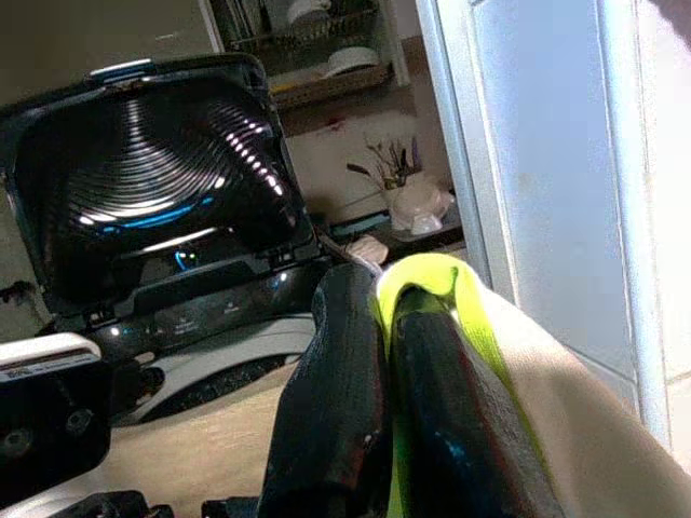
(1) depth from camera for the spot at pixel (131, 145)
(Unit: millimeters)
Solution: Depth: 706 mm.
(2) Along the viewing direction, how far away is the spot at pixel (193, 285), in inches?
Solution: 30.1 in.
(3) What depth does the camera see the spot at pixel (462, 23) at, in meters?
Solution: About 0.343 m.
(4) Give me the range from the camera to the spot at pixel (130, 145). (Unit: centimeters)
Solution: Its depth is about 70.6 cm.
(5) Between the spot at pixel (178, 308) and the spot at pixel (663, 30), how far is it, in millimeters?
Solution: Straight line: 734 mm.
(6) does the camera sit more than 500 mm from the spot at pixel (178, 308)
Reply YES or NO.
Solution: YES
